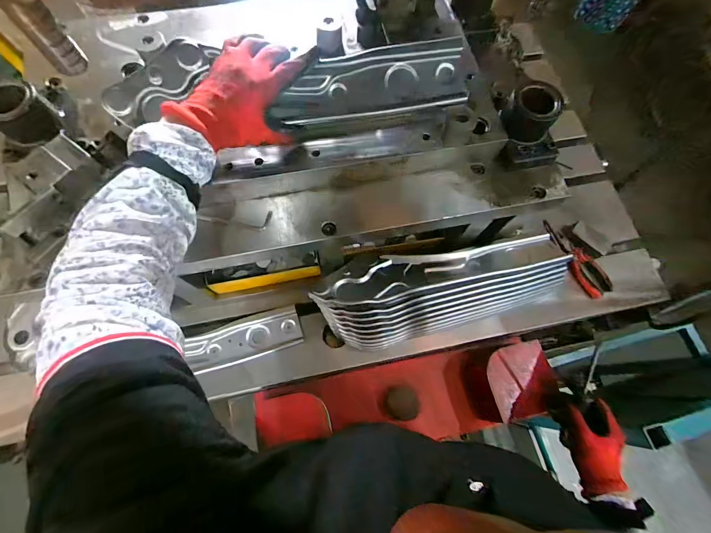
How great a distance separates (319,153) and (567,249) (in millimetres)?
616

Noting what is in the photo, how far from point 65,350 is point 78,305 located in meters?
0.032

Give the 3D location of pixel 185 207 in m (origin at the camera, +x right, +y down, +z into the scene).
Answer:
(-0.164, -0.057, 0.322)

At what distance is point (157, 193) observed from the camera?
11.66 inches

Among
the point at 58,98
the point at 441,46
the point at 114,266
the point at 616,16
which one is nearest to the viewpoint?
the point at 114,266

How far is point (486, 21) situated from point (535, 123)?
0.840 ft

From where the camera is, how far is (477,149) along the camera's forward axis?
508 mm

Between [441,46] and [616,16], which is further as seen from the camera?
[441,46]

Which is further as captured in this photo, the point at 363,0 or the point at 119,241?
the point at 363,0

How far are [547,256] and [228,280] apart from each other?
57.6 cm

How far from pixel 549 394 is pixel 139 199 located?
2.055 ft

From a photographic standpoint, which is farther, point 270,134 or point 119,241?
point 270,134

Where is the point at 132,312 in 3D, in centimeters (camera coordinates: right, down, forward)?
(-16.9, 3.5, 25.3)

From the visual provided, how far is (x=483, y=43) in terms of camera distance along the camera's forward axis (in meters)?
0.634

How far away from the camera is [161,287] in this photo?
30.4 centimetres

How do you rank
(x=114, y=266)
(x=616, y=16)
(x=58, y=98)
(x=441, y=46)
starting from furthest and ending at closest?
(x=58, y=98) → (x=441, y=46) → (x=616, y=16) → (x=114, y=266)

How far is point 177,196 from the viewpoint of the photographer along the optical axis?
31.5cm

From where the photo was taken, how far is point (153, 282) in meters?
0.285

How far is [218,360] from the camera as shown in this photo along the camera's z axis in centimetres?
61.8

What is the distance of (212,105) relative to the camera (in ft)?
1.149

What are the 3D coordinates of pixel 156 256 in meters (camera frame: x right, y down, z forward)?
(-0.173, -0.009, 0.290)

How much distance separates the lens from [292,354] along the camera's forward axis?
63.4 cm

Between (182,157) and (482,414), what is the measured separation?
2.024ft
